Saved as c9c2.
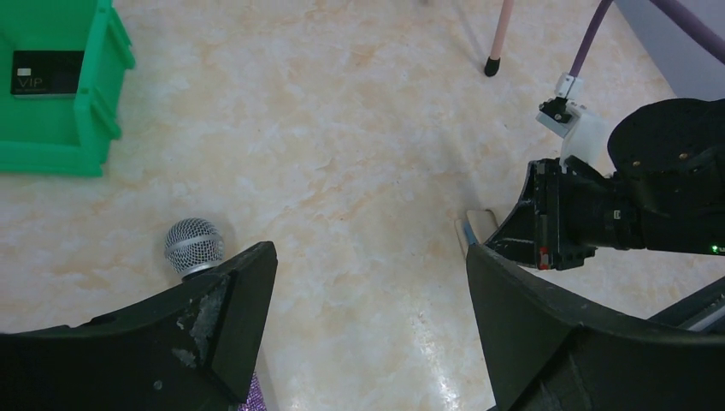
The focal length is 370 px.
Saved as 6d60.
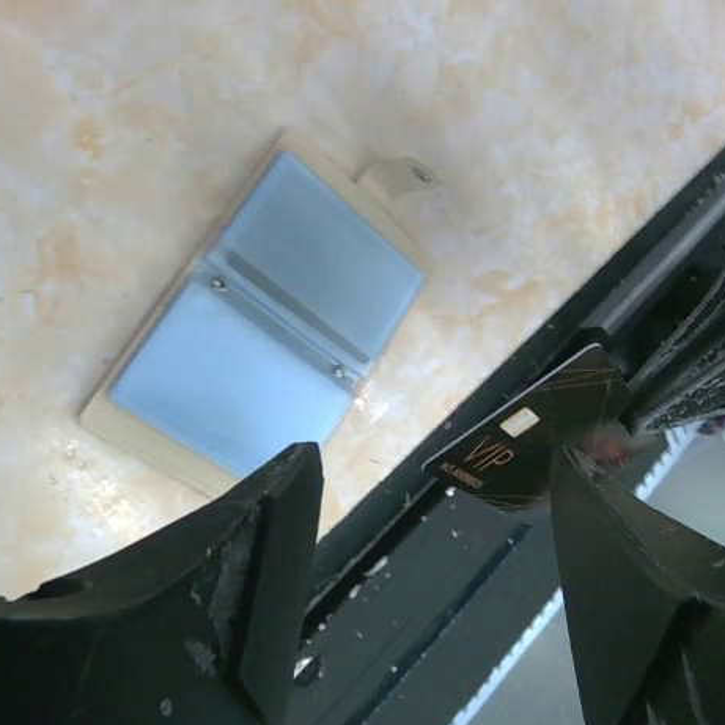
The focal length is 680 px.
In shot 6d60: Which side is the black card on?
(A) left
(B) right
B
